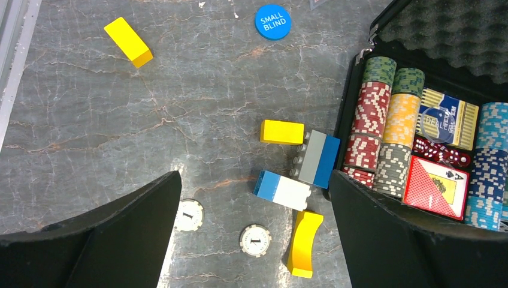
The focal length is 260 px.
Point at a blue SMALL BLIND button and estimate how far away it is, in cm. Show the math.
Pixel: (272, 15)
Opposite edges: (255, 22), (291, 22)
Apparent span = 291 - 255 = 36 px
Physical span ≈ 5.0 cm
Distance = focal length · physical span / apparent span = 260 · 5.0 / 36 = 36.1 cm
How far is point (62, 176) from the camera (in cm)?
29.4
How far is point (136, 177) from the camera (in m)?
0.308
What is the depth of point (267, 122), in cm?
31.5
